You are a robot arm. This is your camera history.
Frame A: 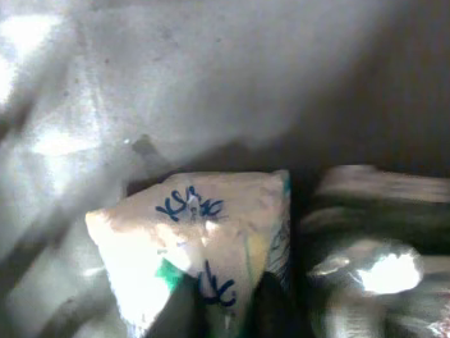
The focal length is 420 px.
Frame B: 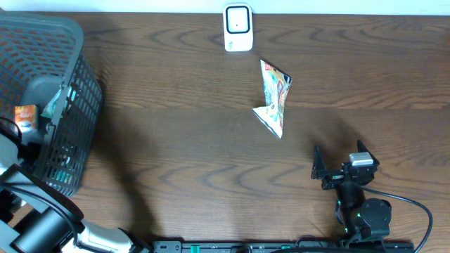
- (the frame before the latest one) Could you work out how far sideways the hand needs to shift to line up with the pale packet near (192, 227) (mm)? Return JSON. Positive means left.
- {"left_mm": 5}
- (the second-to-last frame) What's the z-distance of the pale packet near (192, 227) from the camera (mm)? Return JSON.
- {"answer_mm": 86}
